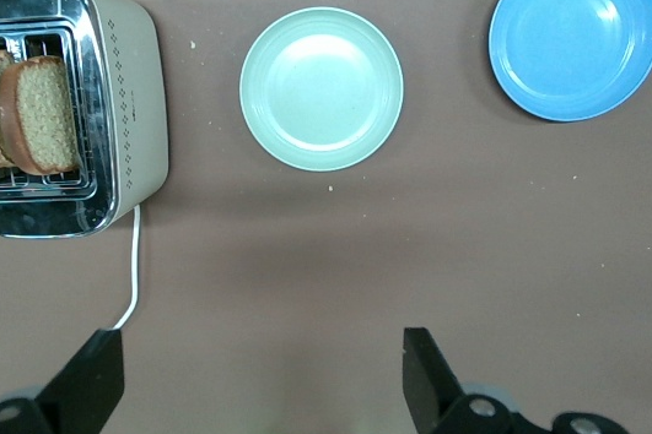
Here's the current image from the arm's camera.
Would rotating the camera to the left push the bread slice at pixel [36, 107] further from the centre of view?
no
Suppose the photo is turned upside down. Does the toaster at pixel [27, 12] end up nearer the top than the bread slice at pixel [36, 107]?
no
For 'the gripper does not have the bread slice at pixel [36, 107] on its ___ side' to be accurate in the camera view, which word goes in the blank, right or left?
right
Discarding the one that sits lower in the picture, which of the bread slice at pixel [36, 107] or the toaster at pixel [27, 12] is kept?
the toaster
